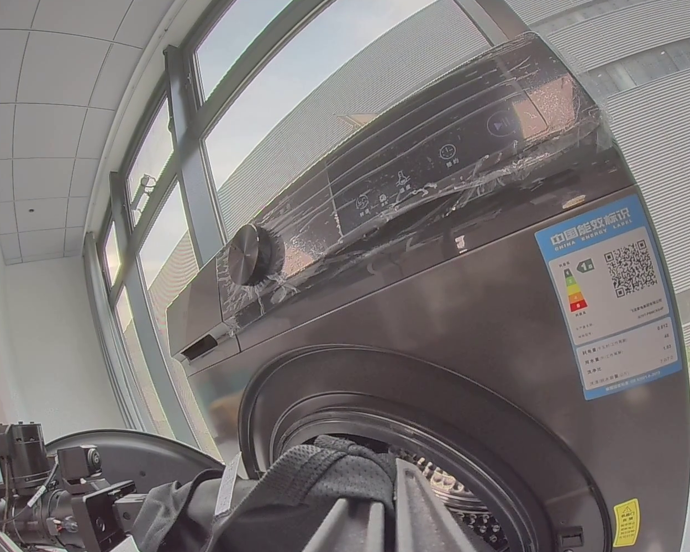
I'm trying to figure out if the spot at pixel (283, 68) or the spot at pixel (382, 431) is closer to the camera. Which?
The spot at pixel (382, 431) is nearer the lens.
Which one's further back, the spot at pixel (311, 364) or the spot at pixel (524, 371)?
The spot at pixel (311, 364) is further away.
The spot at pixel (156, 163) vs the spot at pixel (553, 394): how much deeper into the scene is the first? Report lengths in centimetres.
My estimate is 186.4 cm.
